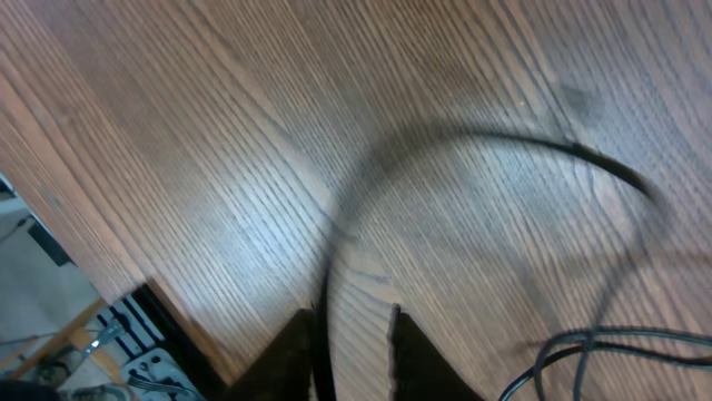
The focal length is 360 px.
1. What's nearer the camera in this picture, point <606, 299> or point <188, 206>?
point <606, 299>
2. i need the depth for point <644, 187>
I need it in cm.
~21.8 cm
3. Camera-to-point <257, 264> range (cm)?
~29.9 cm
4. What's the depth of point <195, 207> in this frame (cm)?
~29.6 cm
